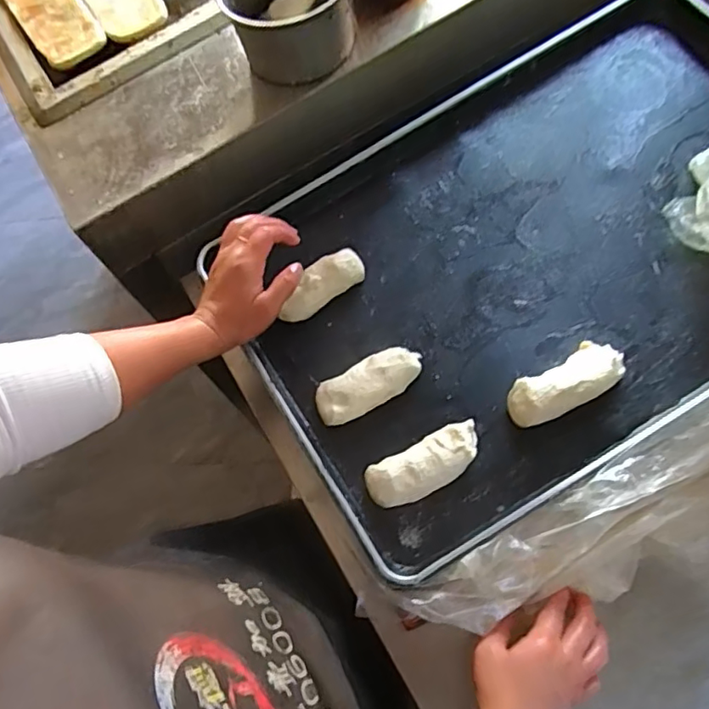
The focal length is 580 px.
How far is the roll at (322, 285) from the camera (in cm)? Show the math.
Opposite edges: (278, 317), (362, 260)
True size: about 9.9 cm
Size in pixels = sqrt((362 - 278)^2 + (317 - 260)^2) = 102 px
Distance from the camera = focal length * true size / size in pixels = 580 * 9.9 / 102 = 56.3 cm
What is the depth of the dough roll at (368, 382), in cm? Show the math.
Opposite edges: (318, 413), (420, 356)
True size: about 10.9 cm
Size in pixels = sqrt((420 - 318)^2 + (413 - 356)^2) = 117 px
Distance from the camera = focal length * true size / size in pixels = 580 * 10.9 / 117 = 54.0 cm
